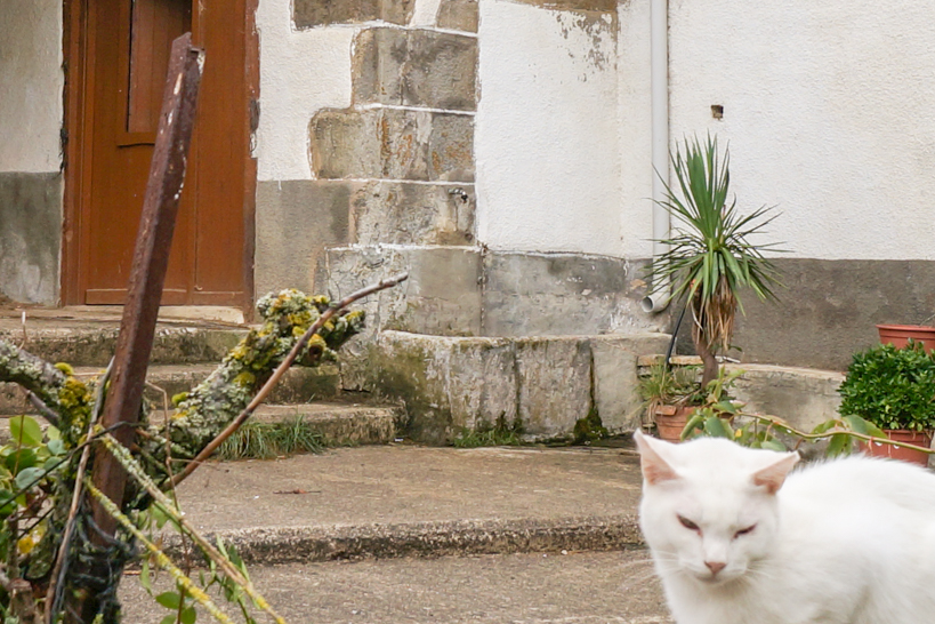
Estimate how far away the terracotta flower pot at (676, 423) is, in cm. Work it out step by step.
Opposite edges: (653, 413), (693, 413)
Real size ~ 17.9 cm
Size in pixels = 693 - 653 = 40 px
Focal length ~ 1610 px
Depth = focal length * real size / size in pixels = 1610 * 17.9 / 40 = 720.5 cm
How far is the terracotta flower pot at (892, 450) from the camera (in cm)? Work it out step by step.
Opposite edges: (861, 444), (929, 456)
Real size ~ 25.8 cm
Size in pixels = sqrt((929 - 861)**2 + (456 - 444)**2) = 69 px
Depth = focal length * real size / size in pixels = 1610 * 25.8 / 69 = 602.0 cm
